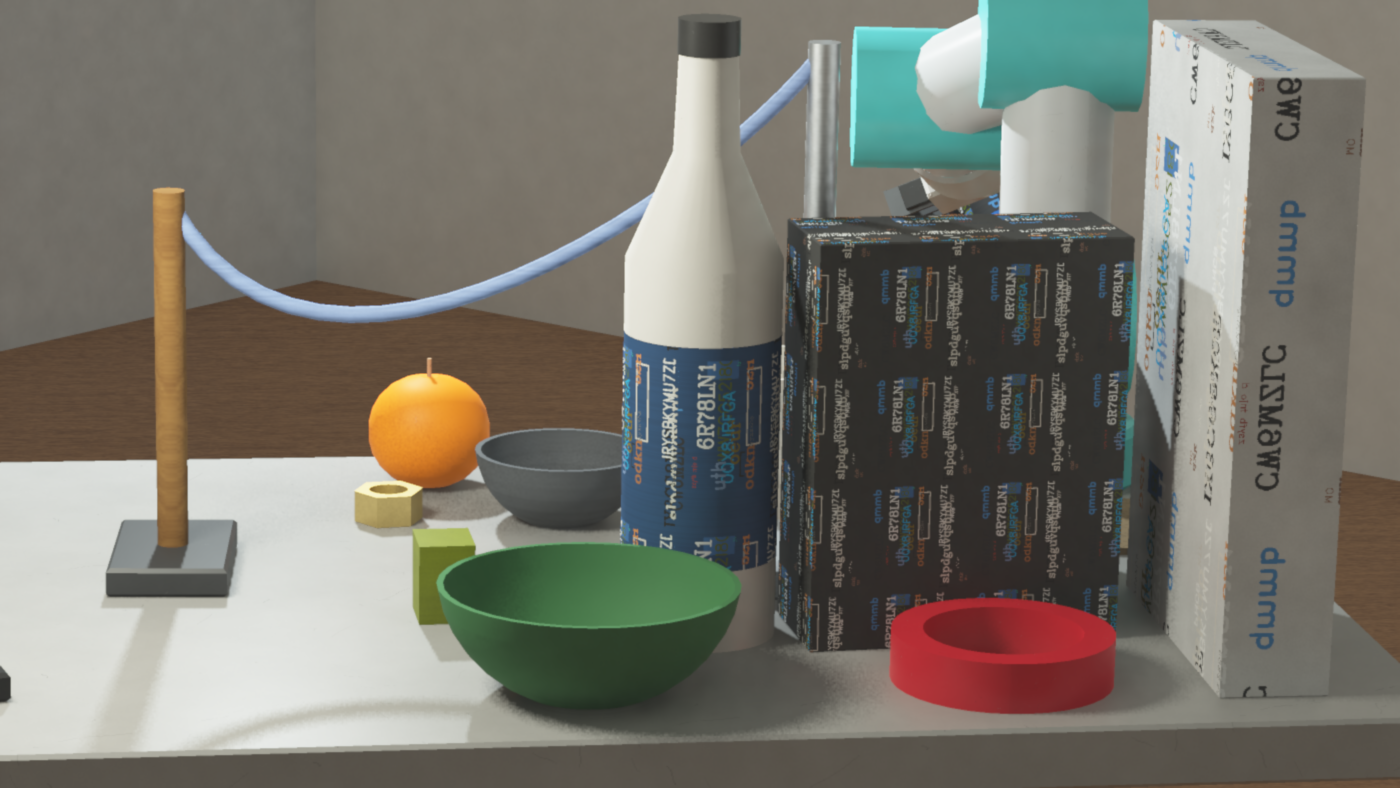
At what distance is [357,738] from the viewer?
1.696 m

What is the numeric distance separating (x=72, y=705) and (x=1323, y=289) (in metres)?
0.600

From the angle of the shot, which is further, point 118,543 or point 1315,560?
point 118,543

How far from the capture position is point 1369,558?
4923 mm

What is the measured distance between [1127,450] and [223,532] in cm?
51.4

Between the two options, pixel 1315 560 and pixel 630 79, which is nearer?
pixel 1315 560

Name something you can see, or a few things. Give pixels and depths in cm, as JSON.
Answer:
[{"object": "box", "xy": [951, 417], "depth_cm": 182.1}, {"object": "bowl", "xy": [588, 599], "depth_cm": 182.2}]

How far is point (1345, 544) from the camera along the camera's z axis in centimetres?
498.6

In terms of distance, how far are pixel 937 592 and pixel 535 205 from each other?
435.5cm

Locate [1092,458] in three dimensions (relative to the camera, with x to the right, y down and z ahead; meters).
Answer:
(0.190, 0.031, 1.842)

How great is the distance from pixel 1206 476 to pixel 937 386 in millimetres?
134

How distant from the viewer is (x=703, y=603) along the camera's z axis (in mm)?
1795

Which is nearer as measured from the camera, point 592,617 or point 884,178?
point 592,617

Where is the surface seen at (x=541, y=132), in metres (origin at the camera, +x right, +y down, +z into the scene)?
(-0.255, -0.420, 6.126)

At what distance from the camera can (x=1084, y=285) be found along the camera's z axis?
1820mm

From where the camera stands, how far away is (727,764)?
1711mm

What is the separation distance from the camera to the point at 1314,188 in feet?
5.657

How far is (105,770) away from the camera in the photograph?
1.671m
